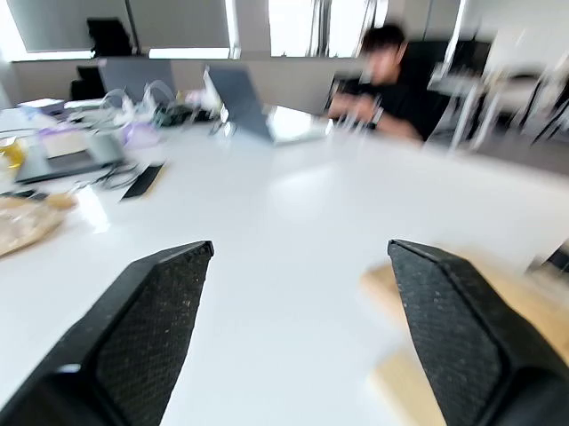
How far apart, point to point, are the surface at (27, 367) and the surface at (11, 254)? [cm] 24.5 centimetres.
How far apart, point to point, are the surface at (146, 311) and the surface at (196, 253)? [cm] 2.9 centimetres.
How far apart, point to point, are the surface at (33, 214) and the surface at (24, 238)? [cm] 6.5 centimetres.
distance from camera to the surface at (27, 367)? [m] 0.274 metres.
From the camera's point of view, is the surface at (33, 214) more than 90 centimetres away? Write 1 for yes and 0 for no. 0
